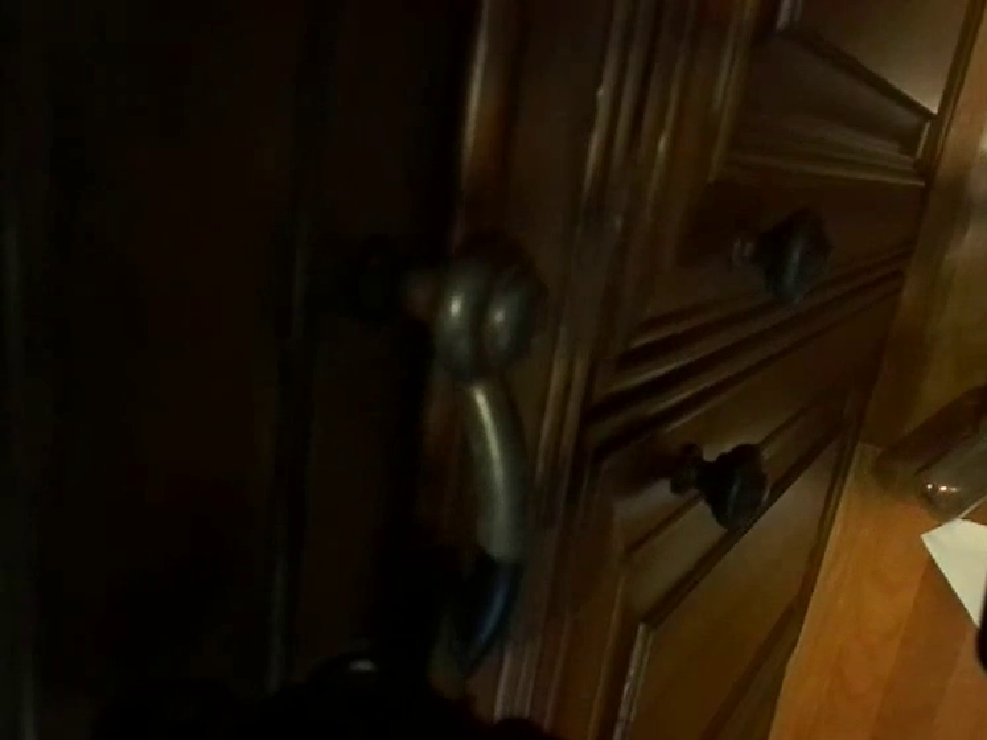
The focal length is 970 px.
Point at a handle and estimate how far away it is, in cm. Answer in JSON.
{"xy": [731, 480], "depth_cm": 31.8}
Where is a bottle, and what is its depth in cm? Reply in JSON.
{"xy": [978, 444], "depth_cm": 84.4}
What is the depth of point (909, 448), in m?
0.90
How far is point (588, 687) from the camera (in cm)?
31.5
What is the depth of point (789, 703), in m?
1.02
